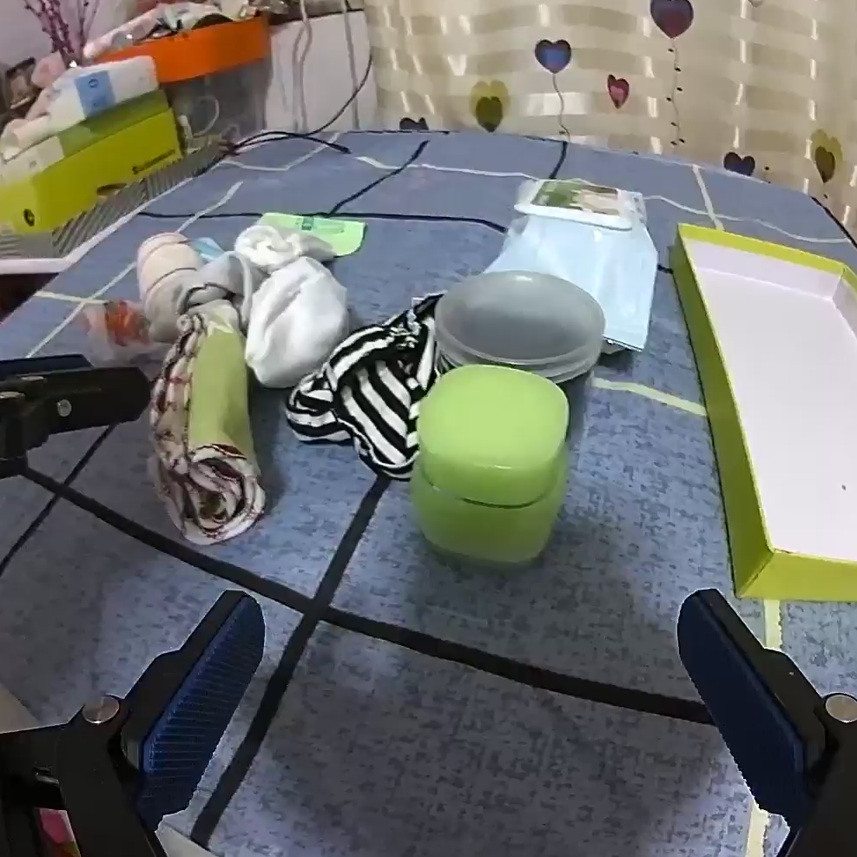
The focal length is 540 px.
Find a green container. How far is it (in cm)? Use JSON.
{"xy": [491, 471], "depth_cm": 15.9}
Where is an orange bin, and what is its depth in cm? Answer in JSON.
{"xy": [196, 52], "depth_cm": 53.7}
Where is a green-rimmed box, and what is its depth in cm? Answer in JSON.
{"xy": [852, 487], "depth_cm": 21.8}
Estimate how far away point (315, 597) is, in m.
0.19
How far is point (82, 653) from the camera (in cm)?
16.1
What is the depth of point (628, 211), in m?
0.27
